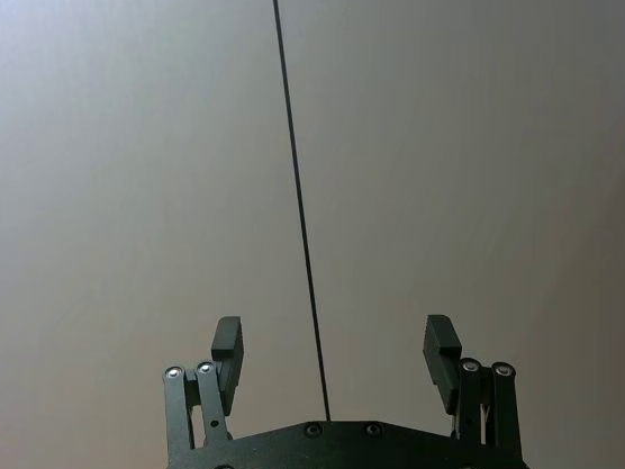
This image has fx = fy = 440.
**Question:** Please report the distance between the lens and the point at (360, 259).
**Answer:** 42.8 cm.

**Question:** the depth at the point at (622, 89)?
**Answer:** 47.2 cm.

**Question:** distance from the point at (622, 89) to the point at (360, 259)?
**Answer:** 33.8 cm.

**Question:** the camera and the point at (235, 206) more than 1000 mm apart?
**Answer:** Nope.

